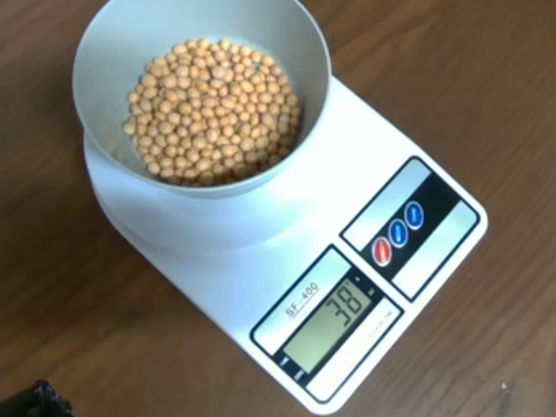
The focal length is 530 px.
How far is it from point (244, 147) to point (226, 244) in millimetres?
51

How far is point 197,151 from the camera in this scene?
0.910 ft

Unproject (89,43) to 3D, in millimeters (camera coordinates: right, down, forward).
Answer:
(-88, -77, 261)

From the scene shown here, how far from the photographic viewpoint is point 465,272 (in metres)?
0.308

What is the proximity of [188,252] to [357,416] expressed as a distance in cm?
12.7

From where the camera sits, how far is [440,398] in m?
0.285

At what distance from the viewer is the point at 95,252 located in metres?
0.315

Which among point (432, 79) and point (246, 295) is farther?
point (432, 79)

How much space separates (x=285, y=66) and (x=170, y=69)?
6.2 cm

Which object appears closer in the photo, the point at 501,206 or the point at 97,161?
the point at 97,161

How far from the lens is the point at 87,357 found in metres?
0.296

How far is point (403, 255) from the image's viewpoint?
29.4cm

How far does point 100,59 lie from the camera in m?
0.269

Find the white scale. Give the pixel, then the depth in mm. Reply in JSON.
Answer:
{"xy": [358, 151], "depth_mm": 308}

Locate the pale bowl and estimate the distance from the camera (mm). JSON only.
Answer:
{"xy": [107, 51], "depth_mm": 272}

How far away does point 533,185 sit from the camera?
324mm

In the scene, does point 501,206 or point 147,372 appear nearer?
point 147,372

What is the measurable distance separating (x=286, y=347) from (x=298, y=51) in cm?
15.6

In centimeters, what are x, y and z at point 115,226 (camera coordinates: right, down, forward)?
(-9.4, 1.1, 31.8)
